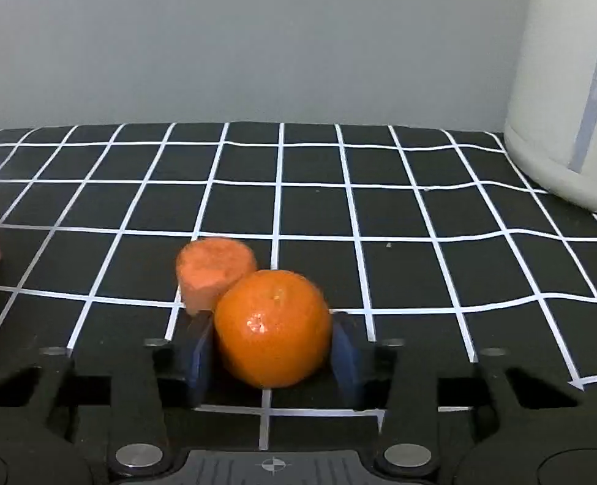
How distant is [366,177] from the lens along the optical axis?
0.263m

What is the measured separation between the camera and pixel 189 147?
0.287m

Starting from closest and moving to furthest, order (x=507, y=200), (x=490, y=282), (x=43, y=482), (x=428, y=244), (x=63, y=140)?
1. (x=43, y=482)
2. (x=490, y=282)
3. (x=428, y=244)
4. (x=507, y=200)
5. (x=63, y=140)

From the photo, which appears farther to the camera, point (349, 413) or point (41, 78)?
point (41, 78)

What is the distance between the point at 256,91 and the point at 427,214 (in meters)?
0.170

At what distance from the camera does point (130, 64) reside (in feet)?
1.049

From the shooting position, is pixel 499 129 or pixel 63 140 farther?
pixel 499 129

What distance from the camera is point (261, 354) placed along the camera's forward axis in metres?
0.125

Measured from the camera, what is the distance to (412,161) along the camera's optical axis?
0.917 ft

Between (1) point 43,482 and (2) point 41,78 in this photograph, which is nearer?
(1) point 43,482

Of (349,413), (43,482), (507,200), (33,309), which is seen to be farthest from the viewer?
(507,200)

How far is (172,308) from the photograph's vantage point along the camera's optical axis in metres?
0.180

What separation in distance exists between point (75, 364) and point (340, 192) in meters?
0.184

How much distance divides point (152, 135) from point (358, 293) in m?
0.193

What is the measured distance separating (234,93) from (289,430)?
26.4 centimetres

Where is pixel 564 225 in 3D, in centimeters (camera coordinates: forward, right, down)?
(23.0, 15.2, -0.7)

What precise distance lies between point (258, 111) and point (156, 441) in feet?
1.001

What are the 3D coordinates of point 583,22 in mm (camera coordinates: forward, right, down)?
(187, 154, -113)

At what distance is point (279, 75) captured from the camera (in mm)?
324

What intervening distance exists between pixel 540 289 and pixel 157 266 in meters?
0.174

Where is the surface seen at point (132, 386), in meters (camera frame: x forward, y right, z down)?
(0.081, -0.031, 0.028)

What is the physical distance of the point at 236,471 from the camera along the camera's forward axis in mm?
59

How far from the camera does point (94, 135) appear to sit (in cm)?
30.1
